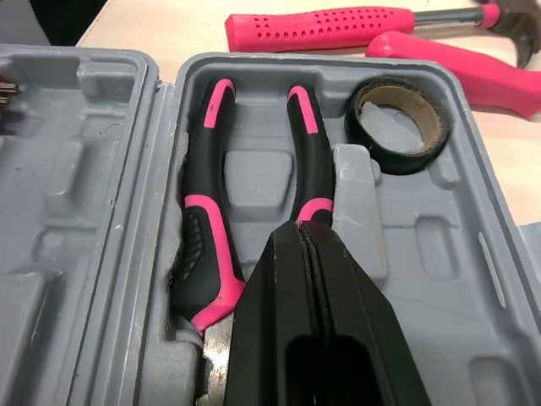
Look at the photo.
est. distance the pliers @ (207,279) to the dark tape roll @ (390,92) (mm) = 106
width (the dark tape roll @ (390,92)) (mm) = 40
